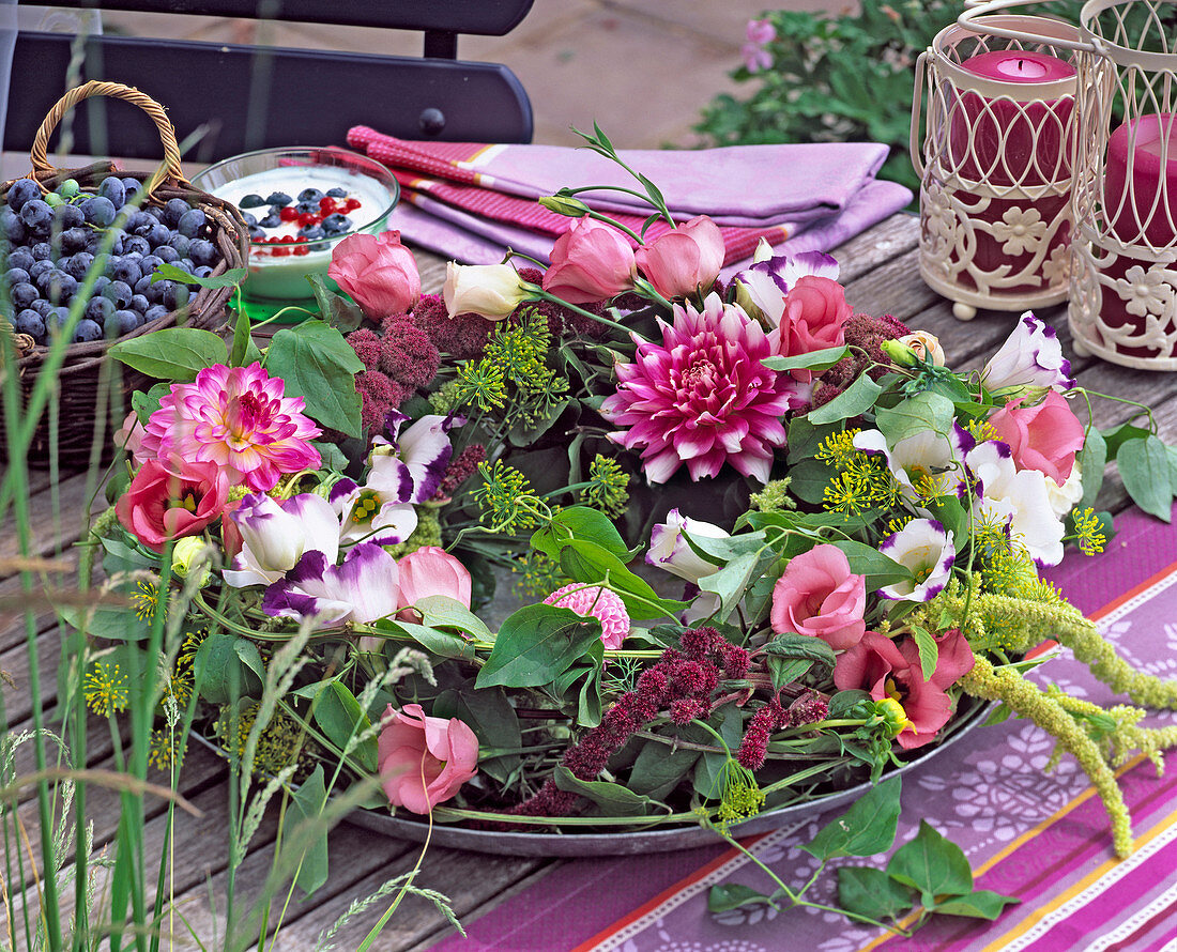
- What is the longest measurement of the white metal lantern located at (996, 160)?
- 7.7 inches
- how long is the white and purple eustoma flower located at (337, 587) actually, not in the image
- 2.6 inches
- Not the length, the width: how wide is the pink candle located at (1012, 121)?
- 2.9 inches
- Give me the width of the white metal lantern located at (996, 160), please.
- 4.0 inches
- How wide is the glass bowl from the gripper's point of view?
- 4.3 inches
